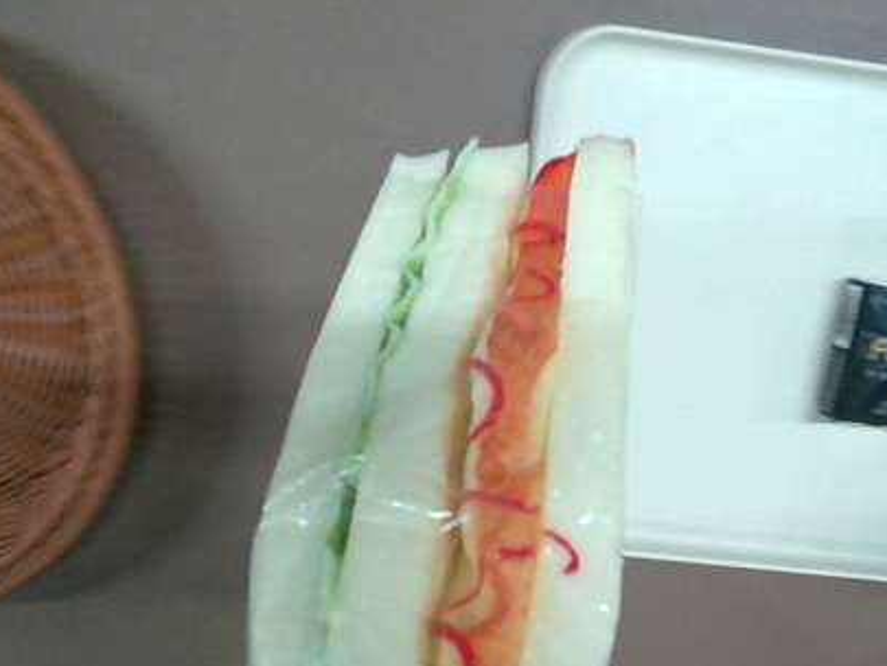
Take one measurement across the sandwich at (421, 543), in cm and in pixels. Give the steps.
Actual span ≈ 4.8 cm
Edges: (256, 537), (621, 551)
Span in pixels = √((621 − 256)² + (551 − 537)²) = 365 px
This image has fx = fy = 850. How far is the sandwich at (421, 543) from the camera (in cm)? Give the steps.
Depth = focal length × actual span / span in pixels = 850 × 4.8 / 365 = 11.2 cm
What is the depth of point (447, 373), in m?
0.120
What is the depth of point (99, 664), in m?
0.493
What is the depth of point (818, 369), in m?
0.457
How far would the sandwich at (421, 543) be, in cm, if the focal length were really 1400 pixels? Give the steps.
Depth = focal length × actual span / span in pixels = 1400 × 4.8 / 365 = 18.4 cm
